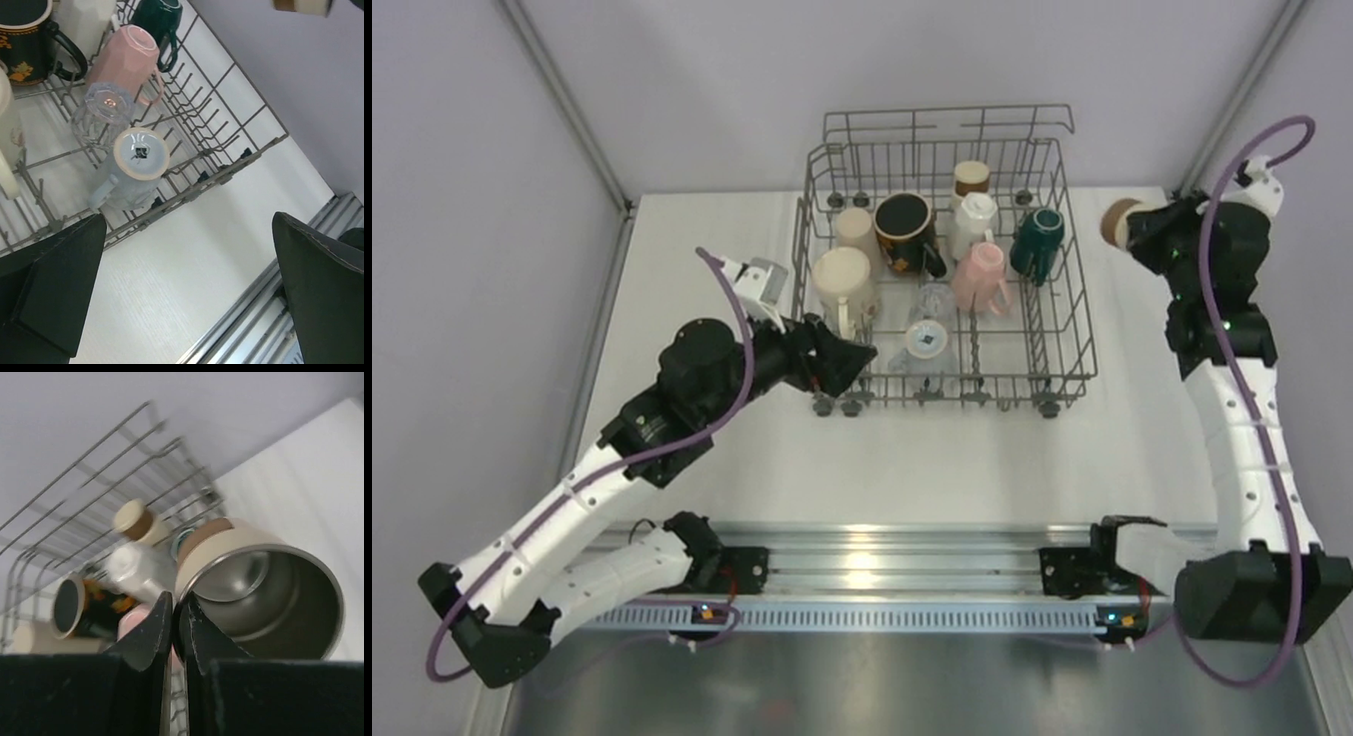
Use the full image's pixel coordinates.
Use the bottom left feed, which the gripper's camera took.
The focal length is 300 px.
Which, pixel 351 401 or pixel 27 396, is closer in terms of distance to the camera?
pixel 27 396

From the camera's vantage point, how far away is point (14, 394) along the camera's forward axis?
1.351 feet

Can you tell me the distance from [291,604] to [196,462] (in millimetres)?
422

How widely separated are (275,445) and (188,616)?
542 millimetres

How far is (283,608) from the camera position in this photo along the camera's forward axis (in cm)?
18.3

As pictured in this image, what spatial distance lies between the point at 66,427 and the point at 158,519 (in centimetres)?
20.3

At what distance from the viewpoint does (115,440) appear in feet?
1.633

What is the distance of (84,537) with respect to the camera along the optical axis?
644 mm

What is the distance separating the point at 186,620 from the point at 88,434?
461mm

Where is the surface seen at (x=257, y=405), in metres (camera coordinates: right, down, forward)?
(0.126, -0.248, 0.491)

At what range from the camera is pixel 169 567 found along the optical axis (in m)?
0.459

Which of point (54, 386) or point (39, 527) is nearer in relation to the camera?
point (54, 386)

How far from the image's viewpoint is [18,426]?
1.473ft

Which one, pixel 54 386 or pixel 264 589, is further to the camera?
pixel 54 386

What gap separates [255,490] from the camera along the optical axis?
21.72 inches

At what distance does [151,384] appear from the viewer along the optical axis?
0.435 metres

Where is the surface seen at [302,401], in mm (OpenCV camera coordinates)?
(206, -260, 500)

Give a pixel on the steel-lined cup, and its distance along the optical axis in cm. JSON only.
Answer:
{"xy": [266, 588], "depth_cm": 19.5}
